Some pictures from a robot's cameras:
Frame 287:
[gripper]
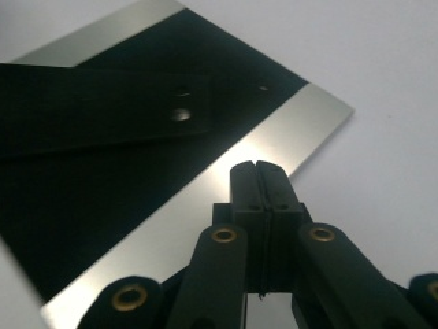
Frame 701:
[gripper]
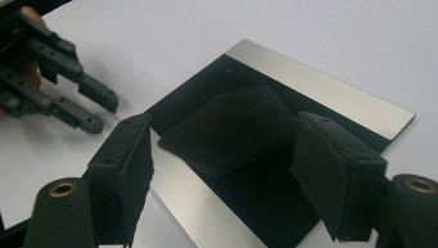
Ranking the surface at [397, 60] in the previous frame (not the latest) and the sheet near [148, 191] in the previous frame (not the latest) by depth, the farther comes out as the surface at [397, 60] in the previous frame (not the latest).
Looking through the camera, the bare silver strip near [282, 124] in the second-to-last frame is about 15.1 centimeters away.
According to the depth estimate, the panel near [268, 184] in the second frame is 18.1 centimeters from the camera.
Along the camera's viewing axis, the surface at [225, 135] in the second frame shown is 21.1 centimeters out.
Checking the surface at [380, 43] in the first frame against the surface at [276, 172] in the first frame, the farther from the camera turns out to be the surface at [380, 43] in the first frame.
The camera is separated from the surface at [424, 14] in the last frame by 25.2 centimeters.
